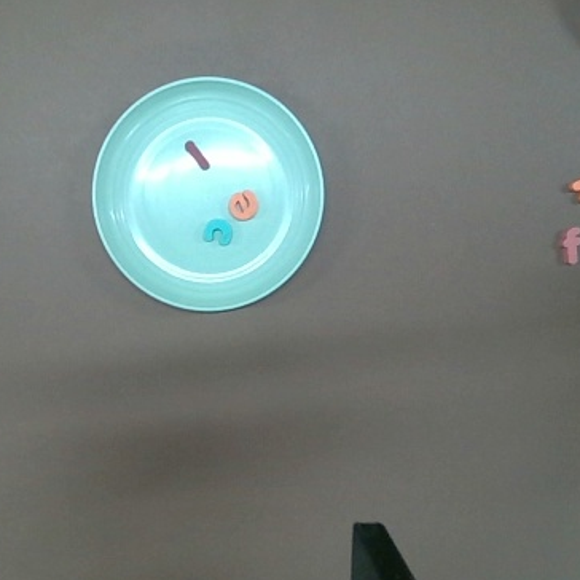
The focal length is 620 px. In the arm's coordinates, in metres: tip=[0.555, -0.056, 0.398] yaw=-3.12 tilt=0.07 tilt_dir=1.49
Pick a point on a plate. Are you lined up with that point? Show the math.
Plate: at (207, 180)
Where the gripper would land: (202, 307)
Gap right in the picture ≈ 0.007 m
Gap up in the picture ≈ 0.109 m
Picture right, in the arm's axes = (cos(yaw), sin(yaw)) = (cos(-3.12), sin(-3.12)) = (-1.000, -0.022)
Picture up, in the arm's axes = (-sin(yaw), cos(yaw)) = (0.022, -1.000)
Move = gap right * picture right + gap up * picture up = 0.007 * (-1.000, -0.022) + 0.109 * (0.022, -1.000) = (-0.005, -0.109) m
Target = tip + move = (0.555, -0.056) + (-0.005, -0.109) = (0.550, -0.165) m
Length of the move = sqrt((-0.005)^2 + (-0.109)^2) = 0.109 m
Lined up (within 0.02 m)? 0.109 >= 0.02, so no
